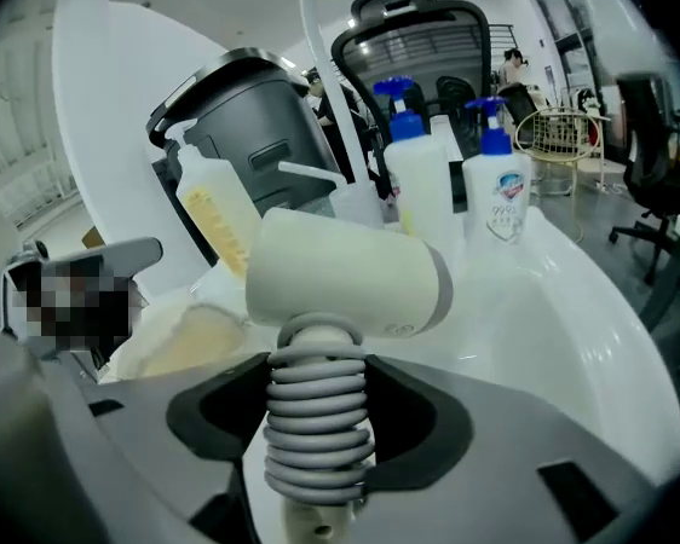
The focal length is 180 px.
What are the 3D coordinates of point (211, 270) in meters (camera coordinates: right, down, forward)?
(-0.354, -0.003, 0.432)

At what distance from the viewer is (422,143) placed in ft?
0.41

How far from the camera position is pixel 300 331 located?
98 millimetres

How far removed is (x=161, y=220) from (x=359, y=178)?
0.65 metres

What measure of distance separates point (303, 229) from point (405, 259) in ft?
0.21

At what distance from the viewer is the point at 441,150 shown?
117 millimetres

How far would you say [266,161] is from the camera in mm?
438

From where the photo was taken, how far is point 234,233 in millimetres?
249

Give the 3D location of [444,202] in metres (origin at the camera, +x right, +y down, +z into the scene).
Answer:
(0.090, -0.058, 0.140)

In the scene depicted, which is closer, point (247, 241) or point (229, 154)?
point (247, 241)

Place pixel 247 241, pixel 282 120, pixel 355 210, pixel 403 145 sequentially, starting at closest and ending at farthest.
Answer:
pixel 403 145
pixel 355 210
pixel 247 241
pixel 282 120

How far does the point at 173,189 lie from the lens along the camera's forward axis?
19.17 inches

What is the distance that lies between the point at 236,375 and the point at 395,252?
10.6 centimetres

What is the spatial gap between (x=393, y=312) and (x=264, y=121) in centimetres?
56.7

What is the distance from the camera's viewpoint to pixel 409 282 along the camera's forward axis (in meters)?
0.11

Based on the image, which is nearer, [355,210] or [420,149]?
[420,149]

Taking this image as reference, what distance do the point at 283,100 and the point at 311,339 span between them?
0.60 metres

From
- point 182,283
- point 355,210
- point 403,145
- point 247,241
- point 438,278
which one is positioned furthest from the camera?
point 182,283

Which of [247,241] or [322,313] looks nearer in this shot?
[322,313]

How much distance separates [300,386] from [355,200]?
0.583 feet

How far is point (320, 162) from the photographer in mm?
487

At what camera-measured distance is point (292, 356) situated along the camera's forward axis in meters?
0.09

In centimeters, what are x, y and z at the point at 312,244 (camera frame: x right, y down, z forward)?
(-1.4, -1.4, 9.5)
